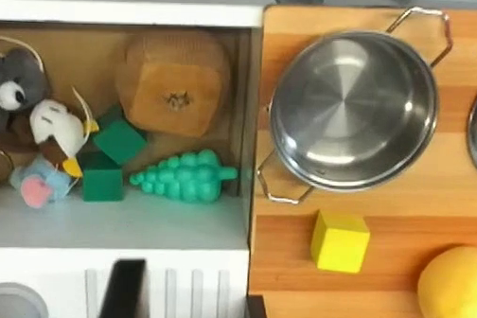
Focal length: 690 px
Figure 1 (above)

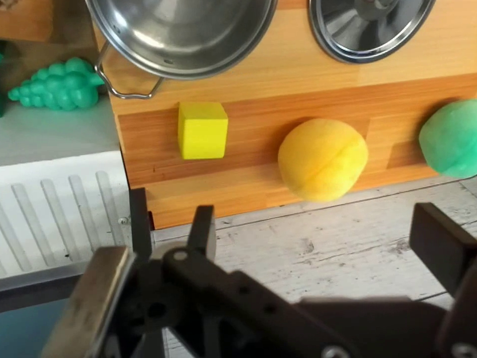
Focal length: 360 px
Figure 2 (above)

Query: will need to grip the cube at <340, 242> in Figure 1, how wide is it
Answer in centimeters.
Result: The breadth of the cube at <340, 242> in Figure 1 is about 3.6 centimeters.
